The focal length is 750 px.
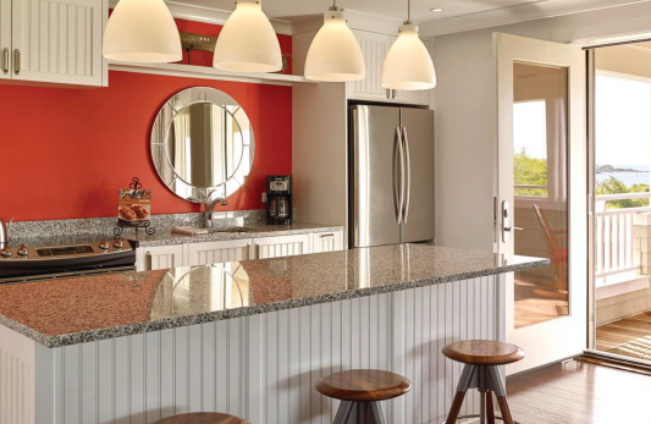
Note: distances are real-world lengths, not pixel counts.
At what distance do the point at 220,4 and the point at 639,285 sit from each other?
15.1ft

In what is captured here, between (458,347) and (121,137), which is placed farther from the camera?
(121,137)

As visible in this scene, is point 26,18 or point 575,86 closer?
point 26,18

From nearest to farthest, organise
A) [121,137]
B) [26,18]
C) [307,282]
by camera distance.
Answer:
[307,282] → [26,18] → [121,137]

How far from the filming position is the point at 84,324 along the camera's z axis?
209 cm

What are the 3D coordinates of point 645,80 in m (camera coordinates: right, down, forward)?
(3.18, -1.32, 7.32)

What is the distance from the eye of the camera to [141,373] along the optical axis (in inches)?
93.3

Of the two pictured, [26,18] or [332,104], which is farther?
[332,104]

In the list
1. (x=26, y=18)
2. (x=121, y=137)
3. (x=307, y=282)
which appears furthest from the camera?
(x=121, y=137)

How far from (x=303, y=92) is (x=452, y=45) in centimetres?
117

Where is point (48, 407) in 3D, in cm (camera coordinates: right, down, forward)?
(-77, 55, 215)

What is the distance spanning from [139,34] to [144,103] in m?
2.61

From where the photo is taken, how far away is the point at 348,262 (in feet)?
11.1

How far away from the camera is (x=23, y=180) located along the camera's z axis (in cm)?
452

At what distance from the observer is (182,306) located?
2.34 meters

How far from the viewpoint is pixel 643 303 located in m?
6.96

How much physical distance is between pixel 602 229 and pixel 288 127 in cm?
314

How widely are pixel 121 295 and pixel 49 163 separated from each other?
2.34 meters

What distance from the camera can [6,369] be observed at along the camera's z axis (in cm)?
232

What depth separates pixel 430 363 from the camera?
10.8ft

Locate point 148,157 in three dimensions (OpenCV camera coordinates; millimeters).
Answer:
(-1155, -357, 5063)

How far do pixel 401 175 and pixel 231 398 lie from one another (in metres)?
3.15

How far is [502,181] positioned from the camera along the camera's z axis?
15.6 ft
